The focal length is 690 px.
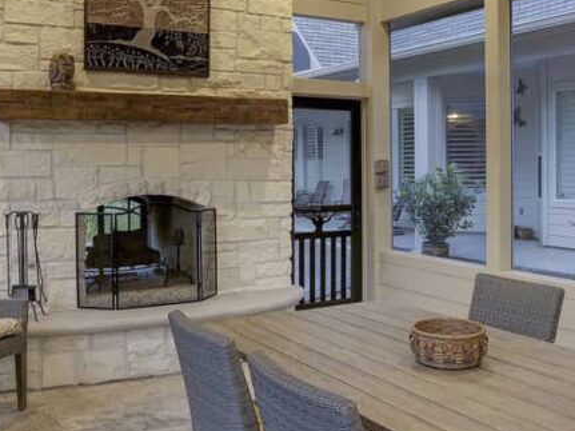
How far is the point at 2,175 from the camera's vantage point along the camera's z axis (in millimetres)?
4418

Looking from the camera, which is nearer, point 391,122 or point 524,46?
point 524,46

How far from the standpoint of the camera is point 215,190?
508 centimetres

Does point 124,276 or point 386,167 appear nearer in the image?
point 124,276

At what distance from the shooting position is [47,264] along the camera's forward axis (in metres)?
4.57

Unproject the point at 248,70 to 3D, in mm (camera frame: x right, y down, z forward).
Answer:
(-285, -1093, 5096)

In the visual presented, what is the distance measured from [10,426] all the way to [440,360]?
104 inches

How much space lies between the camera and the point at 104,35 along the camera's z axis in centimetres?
457

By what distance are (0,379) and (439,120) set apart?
13.1 feet

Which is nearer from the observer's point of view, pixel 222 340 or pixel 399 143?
pixel 222 340

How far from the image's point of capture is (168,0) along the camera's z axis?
475cm

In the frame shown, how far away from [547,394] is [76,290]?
11.1 ft

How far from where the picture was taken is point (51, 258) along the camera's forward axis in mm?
4579

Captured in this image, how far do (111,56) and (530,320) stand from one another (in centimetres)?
316

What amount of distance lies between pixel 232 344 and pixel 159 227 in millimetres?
3487

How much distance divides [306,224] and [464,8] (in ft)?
7.58

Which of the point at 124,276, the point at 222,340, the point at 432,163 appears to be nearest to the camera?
the point at 222,340

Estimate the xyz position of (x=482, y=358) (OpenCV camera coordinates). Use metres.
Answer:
(0.66, 0.48, 2.33)

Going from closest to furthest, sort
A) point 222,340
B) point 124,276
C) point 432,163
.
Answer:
1. point 222,340
2. point 124,276
3. point 432,163

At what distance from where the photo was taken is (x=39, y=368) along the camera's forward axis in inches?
174

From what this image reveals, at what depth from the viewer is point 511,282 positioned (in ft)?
10.1

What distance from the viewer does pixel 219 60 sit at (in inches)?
196

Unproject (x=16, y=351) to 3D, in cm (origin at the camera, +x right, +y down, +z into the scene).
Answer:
(-149, 74, 391)
